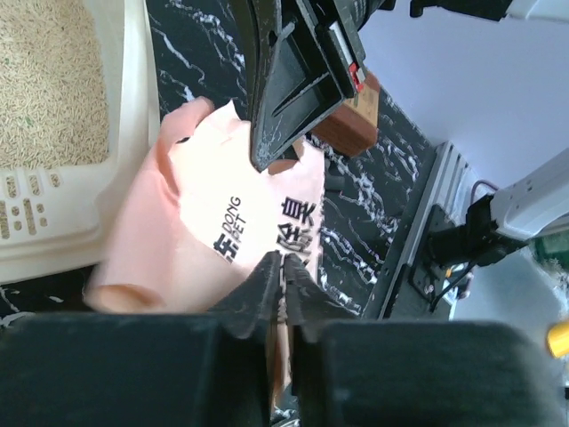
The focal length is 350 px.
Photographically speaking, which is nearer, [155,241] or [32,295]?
[155,241]

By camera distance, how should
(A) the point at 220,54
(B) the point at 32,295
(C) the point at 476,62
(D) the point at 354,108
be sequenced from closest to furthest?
(B) the point at 32,295 < (A) the point at 220,54 < (D) the point at 354,108 < (C) the point at 476,62

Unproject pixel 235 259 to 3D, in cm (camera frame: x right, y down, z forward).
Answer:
(-2.6, 2.2, 17.7)

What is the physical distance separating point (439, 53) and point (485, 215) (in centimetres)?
37.0

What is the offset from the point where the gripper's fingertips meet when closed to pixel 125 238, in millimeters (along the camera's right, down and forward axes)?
(-69, -10, 3)

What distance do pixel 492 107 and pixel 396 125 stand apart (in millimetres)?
213

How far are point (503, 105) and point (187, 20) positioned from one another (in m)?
0.622

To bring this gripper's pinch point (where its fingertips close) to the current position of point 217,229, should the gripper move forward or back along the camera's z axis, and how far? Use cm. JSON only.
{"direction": "forward", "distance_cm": 3.3}

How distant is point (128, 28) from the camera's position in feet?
0.808

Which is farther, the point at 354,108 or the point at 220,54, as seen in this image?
the point at 354,108

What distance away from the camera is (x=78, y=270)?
0.299m

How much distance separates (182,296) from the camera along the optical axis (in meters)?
0.153

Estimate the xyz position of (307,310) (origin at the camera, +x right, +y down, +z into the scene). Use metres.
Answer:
(0.005, 0.022, 0.083)

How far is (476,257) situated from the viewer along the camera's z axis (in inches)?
20.90

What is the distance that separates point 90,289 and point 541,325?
0.895 meters

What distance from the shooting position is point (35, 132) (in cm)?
30.4

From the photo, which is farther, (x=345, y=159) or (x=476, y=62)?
(x=476, y=62)

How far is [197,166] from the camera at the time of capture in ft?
0.628

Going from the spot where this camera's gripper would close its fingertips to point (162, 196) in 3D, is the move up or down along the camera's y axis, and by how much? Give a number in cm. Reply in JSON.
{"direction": "up", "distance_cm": 2.9}

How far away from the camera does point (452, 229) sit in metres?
0.574

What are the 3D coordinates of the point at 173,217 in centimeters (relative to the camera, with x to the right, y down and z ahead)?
(-5.4, 0.0, 16.7)

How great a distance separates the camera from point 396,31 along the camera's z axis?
69.0 centimetres

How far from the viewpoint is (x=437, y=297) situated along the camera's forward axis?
1.862 ft

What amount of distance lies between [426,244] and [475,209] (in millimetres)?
100

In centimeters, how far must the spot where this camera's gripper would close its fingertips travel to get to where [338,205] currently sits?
37.4

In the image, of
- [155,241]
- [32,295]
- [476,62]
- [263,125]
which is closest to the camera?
[155,241]

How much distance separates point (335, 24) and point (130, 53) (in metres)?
0.148
